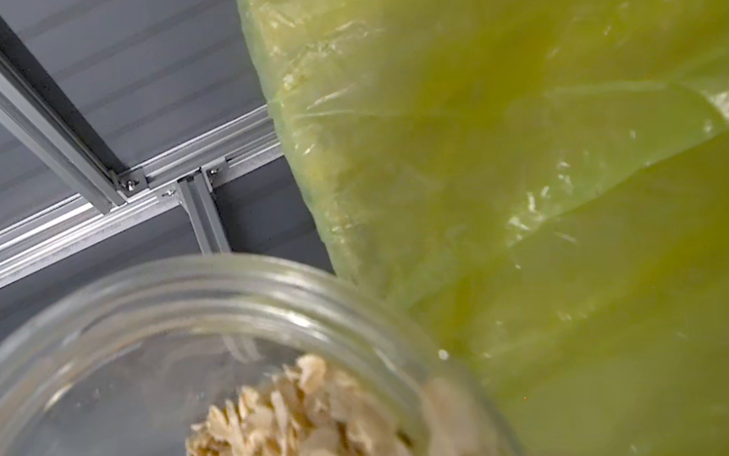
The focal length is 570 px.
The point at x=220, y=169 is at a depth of 623 millimeters.
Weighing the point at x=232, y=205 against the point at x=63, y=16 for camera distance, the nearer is the point at x=63, y=16.
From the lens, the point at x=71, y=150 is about 472 millimeters away.
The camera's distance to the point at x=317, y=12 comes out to 136 millimeters.
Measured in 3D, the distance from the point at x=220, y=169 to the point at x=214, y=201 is 34 millimeters.
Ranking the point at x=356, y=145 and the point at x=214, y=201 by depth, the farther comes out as the point at x=214, y=201.
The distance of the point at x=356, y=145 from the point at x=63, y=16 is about 333 millimeters.
